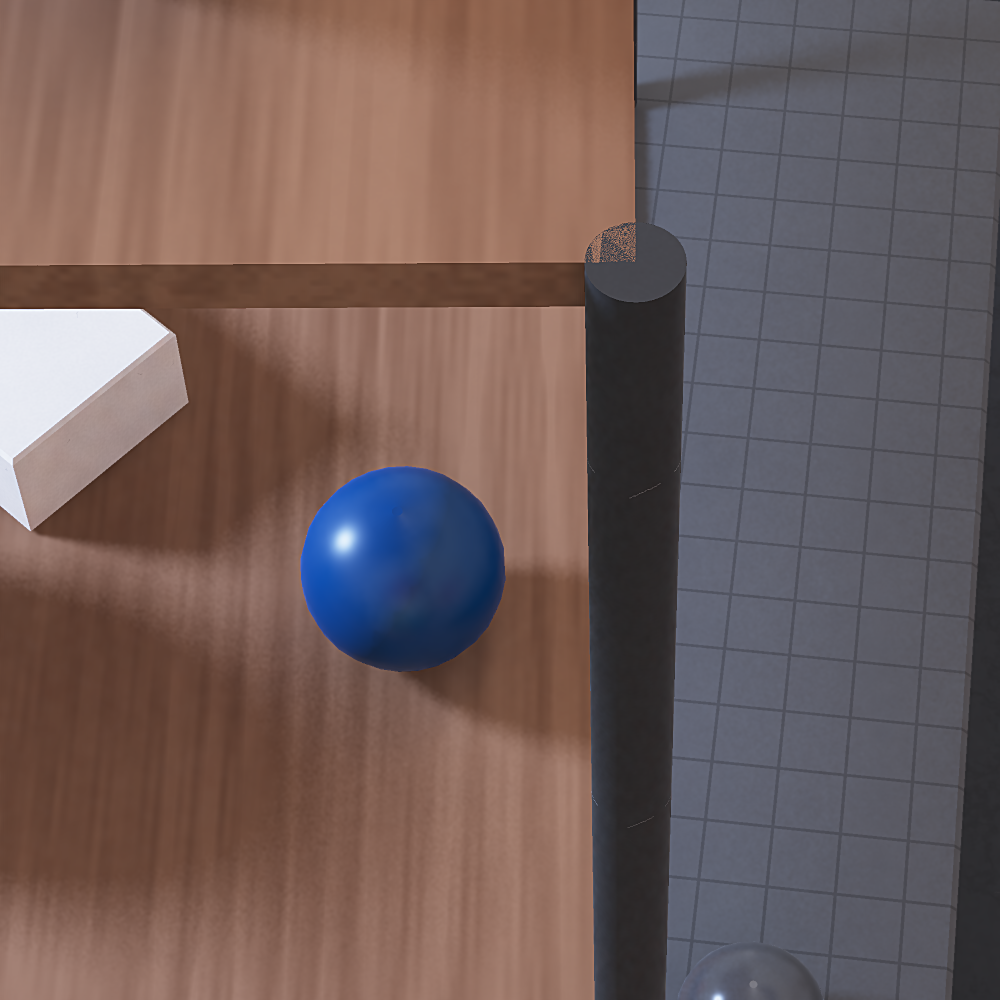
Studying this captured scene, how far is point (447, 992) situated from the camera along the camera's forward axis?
0.63 m

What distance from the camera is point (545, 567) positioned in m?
0.68

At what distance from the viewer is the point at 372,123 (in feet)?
1.33

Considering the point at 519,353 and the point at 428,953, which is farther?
the point at 519,353

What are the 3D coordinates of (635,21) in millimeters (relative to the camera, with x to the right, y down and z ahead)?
(47, -164, 1081)

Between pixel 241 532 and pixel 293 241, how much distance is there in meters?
0.30

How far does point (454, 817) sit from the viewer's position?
2.128 feet

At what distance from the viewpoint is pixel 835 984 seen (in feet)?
3.03

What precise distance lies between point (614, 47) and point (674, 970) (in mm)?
553

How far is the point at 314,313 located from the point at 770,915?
0.30 m

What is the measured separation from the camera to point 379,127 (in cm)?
40.6

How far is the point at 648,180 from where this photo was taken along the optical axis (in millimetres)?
1099

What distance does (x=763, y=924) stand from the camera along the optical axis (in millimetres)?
935

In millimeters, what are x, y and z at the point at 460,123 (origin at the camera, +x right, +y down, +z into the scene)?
(-5, -49, 406)

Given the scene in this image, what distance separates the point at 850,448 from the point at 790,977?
215mm

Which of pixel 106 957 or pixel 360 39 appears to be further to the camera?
pixel 106 957

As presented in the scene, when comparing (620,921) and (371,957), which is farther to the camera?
(371,957)
